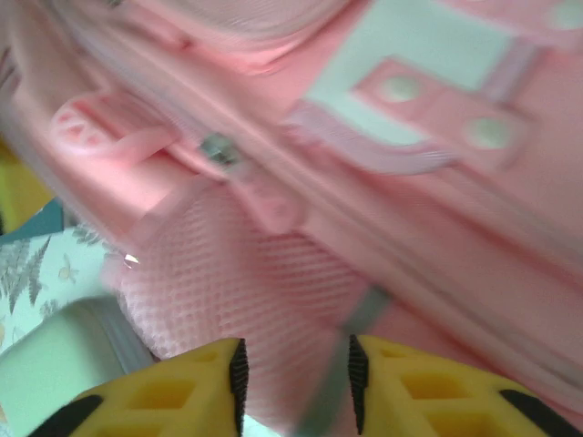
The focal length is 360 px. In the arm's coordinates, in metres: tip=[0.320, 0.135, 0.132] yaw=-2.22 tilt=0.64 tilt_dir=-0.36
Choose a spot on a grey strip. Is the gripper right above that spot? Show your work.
Grey strip: pixel (316, 422)
Going straight down, the gripper lands at: (307, 345)
Gap right in the picture ≈ 0.003 m
Gap up in the picture ≈ -0.020 m
Picture right, in the arm's axes = (cos(yaw), sin(yaw)) = (cos(-2.22), sin(-2.22)) = (-0.605, -0.797)
Picture up, in the arm's axes = (-sin(yaw), cos(yaw)) = (0.797, -0.605)
Move = gap right × picture right + gap up × picture up = 0.003 × (-0.605, -0.797) + (-0.020) × (0.797, -0.605) = (-0.018, 0.010) m
Goal = tip + move = (0.320, 0.135) + (-0.018, 0.010) = (0.302, 0.145) m
Distance to move = √((-0.018)² + 0.010²) = 0.021 m
Lined up (within 0.02 m)? 0.021 ≥ 0.02, so no
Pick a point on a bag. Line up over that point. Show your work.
Bag: pixel (405, 143)
Going straight down, the gripper lands at: (307, 345)
Gap right in the picture ≈ 0.033 m
Gap up in the picture ≈ 0.063 m
Picture right, in the arm's axes = (cos(yaw), sin(yaw)) = (cos(-2.22), sin(-2.22)) = (-0.605, -0.797)
Picture up, in the arm's axes = (-sin(yaw), cos(yaw)) = (0.797, -0.605)
Move = gap right × picture right + gap up × picture up = 0.033 × (-0.605, -0.797) + 0.063 × (0.797, -0.605) = (0.030, -0.064) m
Goal = tip + move = (0.320, 0.135) + (0.030, -0.064) = (0.350, 0.071) m
Distance to move = √(0.030² + (-0.064)²) = 0.071 m
Lined up already (within 0.02 m)? 0.071 ≥ 0.02, so no
